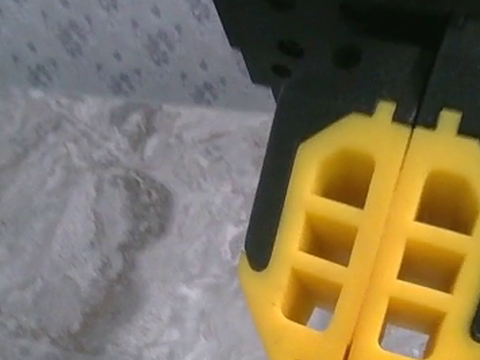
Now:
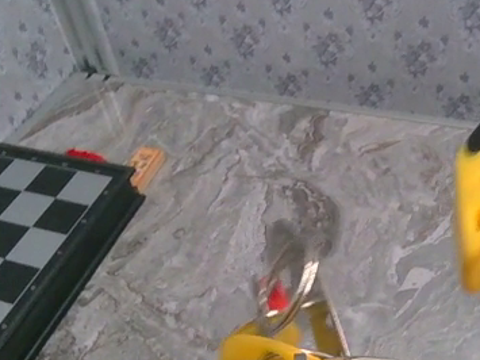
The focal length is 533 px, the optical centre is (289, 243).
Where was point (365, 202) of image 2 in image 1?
[198, 187]
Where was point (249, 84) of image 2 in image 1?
[80, 84]
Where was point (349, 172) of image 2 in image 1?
[182, 160]
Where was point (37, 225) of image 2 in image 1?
out of view
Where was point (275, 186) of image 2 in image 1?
[105, 175]
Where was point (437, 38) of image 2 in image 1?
hidden
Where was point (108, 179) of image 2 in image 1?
out of view
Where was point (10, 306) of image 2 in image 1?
out of view
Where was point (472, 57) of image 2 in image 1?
hidden
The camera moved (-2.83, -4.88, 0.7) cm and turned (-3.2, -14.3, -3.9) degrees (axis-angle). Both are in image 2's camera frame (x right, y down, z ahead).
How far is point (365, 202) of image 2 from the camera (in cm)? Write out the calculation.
Same point in image 1: (198, 187)
Lens distortion: small
Corrected for the turn = (198, 187) rotated by (3.2, 14.3, 3.9) degrees = (337, 156)
Parallax in y = 156 − 202 = -46 px
Pixels from centre = 156 − 243 = -87 px
Depth = (focal length × move down − pixels from centre × move ahead) / parallax = (533 × (-4.88) − (-87) × 0.7) / (-46) = (-2601.04 − (-60.9)) / (-46) = -2540.14 / (-46) = 55.2 cm
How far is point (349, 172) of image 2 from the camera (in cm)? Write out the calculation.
Same point in image 1: (182, 160)
Lens distortion: small
Corrected for the turn = (182, 160) rotated by (3.2, 14.3, 3.9) degrees = (323, 128)
Parallax in y = 128 − 172 = -44 px
Pixels from centre = 128 − 243 = -115 px
Depth = (focal length × move down − pixels from centre × move ahead) / parallax = (533 × (-4.88) − (-115) × 0.7) / (-44) = (-2601.04 − (-80.5)) / (-44) = -2520.54 / (-44) = 57.3 cm
